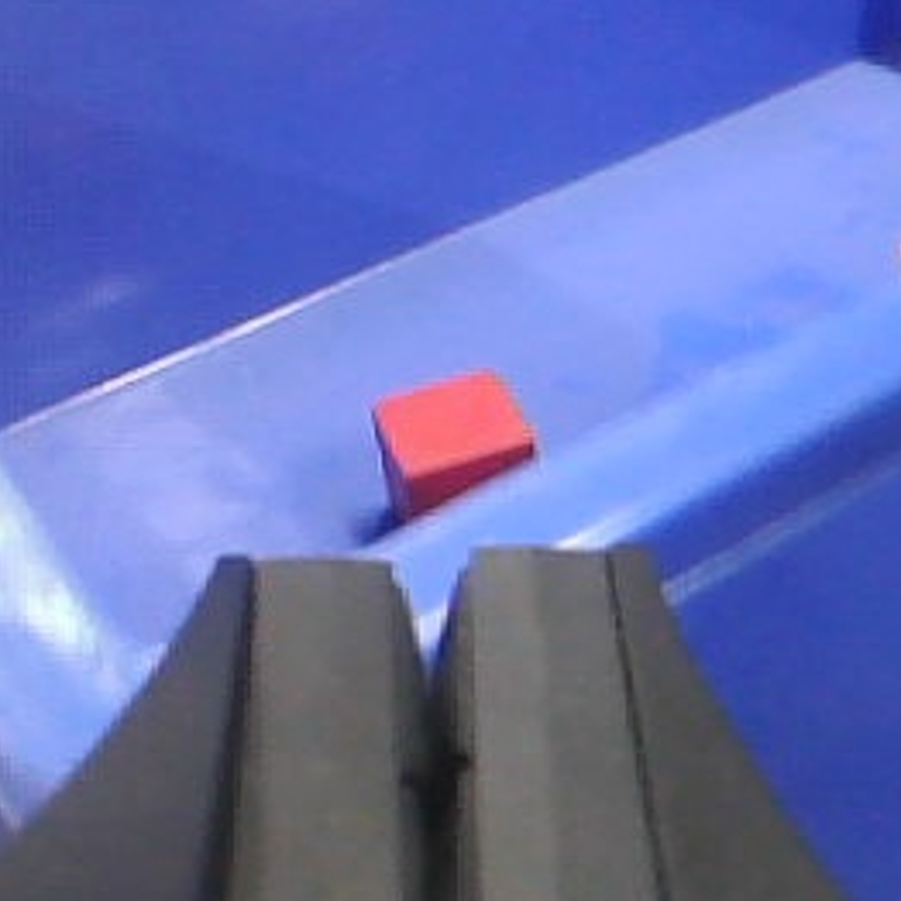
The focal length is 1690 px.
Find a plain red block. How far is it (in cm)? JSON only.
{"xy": [448, 435], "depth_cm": 43.2}
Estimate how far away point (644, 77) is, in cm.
61.3
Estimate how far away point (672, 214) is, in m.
0.582
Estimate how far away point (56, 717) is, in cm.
18.1
